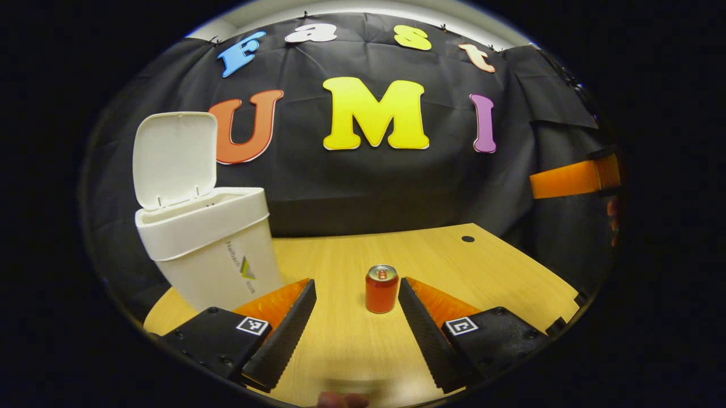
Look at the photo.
The depth of the surface at (412, 242) is 59.1 centimeters.
For the surface at (369, 158) versus the surface at (486, 290), the deeper object is the surface at (369, 158).
The vector from the surface at (369, 158) to the surface at (412, 242) has a length of 34.6 centimeters.
The direct distance between the surface at (412, 208) and the surface at (217, 233) works out to 58.8 centimeters.
From the surface at (377, 290) to the surface at (395, 168) it is 42.5 centimeters.
Checking the surface at (377, 290) against the surface at (395, 168), the farther from the camera turns out to be the surface at (395, 168).
Seen from the camera, the surface at (412, 208) lies at a depth of 63.2 centimeters.
In camera coordinates, the surface at (217, 233) has a depth of 16.0 centimeters.
